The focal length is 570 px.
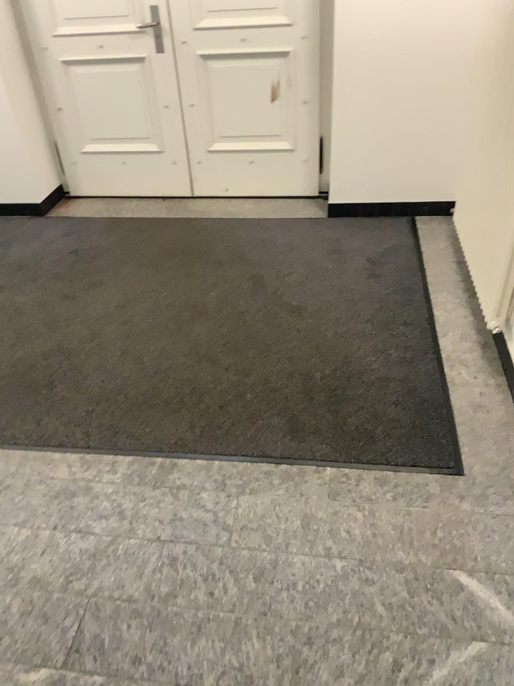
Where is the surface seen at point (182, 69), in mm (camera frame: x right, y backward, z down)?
(-444, -3420, -1599)

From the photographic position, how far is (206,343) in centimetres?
260

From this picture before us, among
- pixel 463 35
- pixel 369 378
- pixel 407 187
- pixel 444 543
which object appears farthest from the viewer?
pixel 407 187

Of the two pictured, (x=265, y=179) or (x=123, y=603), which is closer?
(x=123, y=603)

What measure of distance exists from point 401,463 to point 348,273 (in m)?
1.29

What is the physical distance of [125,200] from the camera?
3.91m

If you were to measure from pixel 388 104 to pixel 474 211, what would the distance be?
0.93 m

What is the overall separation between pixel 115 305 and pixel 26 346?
0.47 m

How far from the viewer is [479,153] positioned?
250cm

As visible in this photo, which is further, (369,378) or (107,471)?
(369,378)

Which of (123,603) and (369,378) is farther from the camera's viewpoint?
(369,378)

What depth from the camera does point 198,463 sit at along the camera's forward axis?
203cm

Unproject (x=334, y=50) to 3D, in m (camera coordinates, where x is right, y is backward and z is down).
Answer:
(0.42, -3.00, -1.50)

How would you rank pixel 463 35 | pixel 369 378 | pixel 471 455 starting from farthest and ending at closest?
pixel 463 35 > pixel 369 378 > pixel 471 455

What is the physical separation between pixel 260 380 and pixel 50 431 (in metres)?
0.85

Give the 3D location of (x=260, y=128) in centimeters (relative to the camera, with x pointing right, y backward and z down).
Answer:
(2, -357, -130)

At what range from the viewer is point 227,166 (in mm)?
3748

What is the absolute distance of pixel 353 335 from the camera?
8.48ft

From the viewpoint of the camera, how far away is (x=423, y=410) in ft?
7.11

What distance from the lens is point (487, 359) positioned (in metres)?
2.38

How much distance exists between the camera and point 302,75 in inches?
132

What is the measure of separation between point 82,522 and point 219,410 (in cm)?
66

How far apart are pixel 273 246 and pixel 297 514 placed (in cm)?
183
